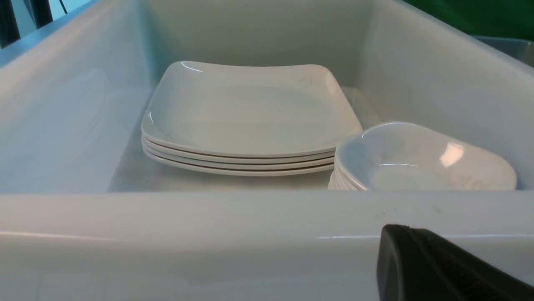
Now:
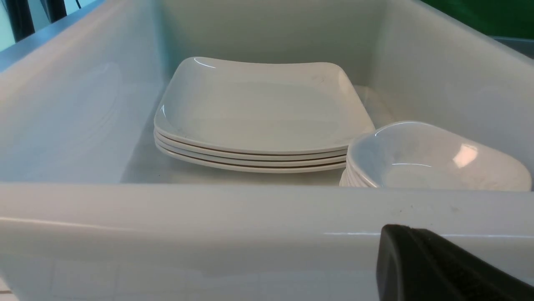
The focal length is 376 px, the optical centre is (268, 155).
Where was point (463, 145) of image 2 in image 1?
[449, 144]
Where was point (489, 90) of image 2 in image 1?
[474, 89]
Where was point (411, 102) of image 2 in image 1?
[398, 102]
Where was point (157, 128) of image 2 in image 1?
[144, 134]
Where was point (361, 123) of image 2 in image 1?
[349, 125]
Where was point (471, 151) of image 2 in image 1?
[457, 150]
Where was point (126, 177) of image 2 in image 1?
[114, 185]
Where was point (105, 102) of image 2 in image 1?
[91, 108]
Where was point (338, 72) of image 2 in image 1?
[326, 74]
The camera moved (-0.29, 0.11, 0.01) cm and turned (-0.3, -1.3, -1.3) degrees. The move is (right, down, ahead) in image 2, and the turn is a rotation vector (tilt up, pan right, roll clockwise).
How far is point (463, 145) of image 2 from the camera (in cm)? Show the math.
In image 1: (449, 144)
Lens distortion: small
Without the rotation = (449, 144) rotated by (0.3, 1.3, 1.3) degrees = (460, 146)
Disparity in x = 460 − 463 = -3 px, too small to triangulate
Depth ≈ 32.3 cm
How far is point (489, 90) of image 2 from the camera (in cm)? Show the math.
In image 1: (474, 89)
Lens distortion: small
Without the rotation = (474, 89) rotated by (0.3, 1.3, 1.3) degrees = (487, 91)
Disparity in x = 487 − 489 = -2 px, too small to triangulate
Depth ≈ 33.9 cm
